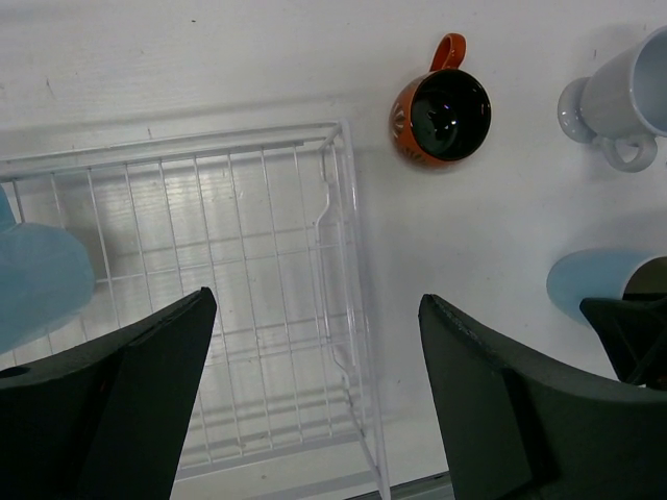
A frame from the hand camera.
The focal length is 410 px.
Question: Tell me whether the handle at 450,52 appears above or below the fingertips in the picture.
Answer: Above.

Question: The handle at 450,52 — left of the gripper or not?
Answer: No.

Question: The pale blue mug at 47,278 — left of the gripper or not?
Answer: Yes.

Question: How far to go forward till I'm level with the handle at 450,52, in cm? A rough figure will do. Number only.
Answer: 26

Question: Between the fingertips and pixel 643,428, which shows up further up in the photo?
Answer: The fingertips.

